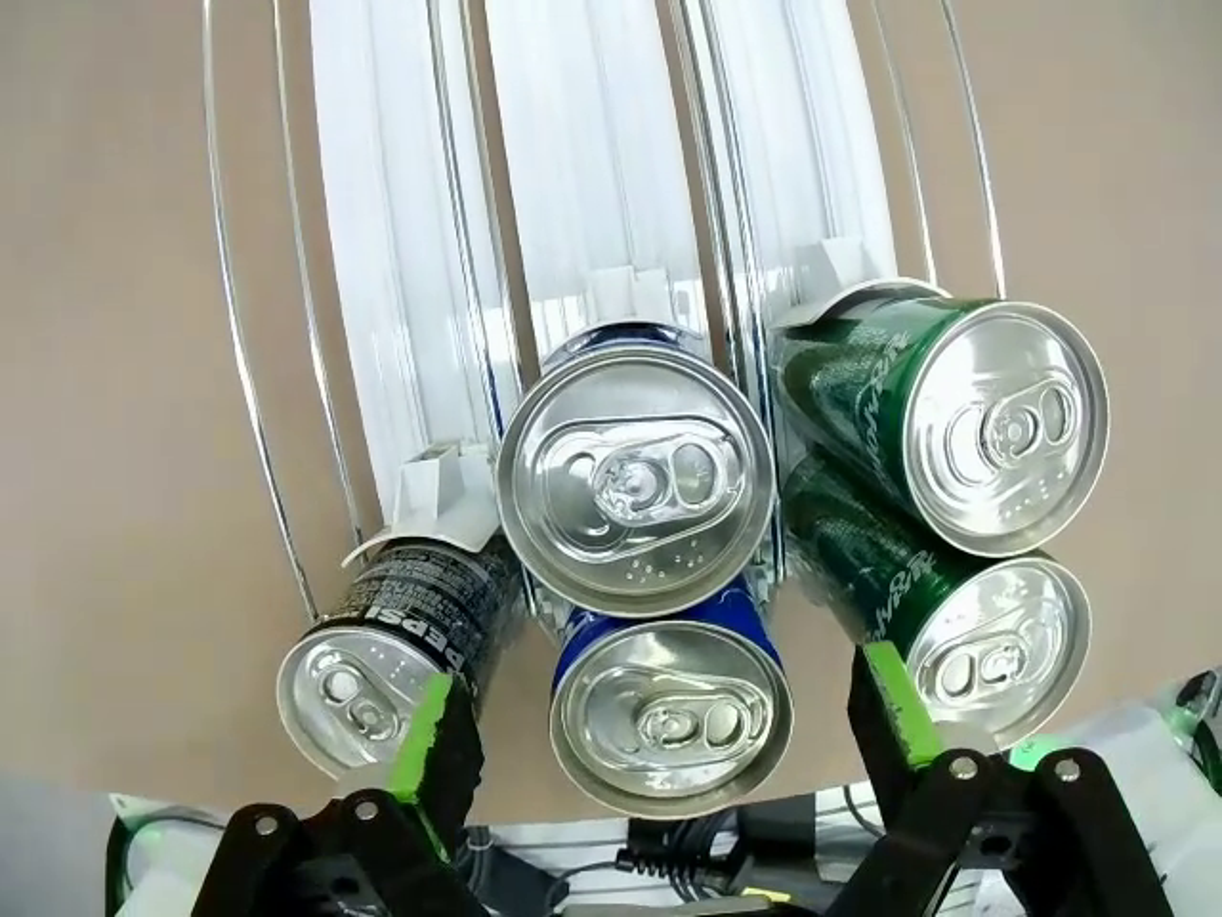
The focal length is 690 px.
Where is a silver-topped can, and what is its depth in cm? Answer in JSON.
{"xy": [634, 467], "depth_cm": 12.3}
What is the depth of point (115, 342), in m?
0.261
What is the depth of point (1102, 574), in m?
0.278
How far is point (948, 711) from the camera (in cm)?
13.2
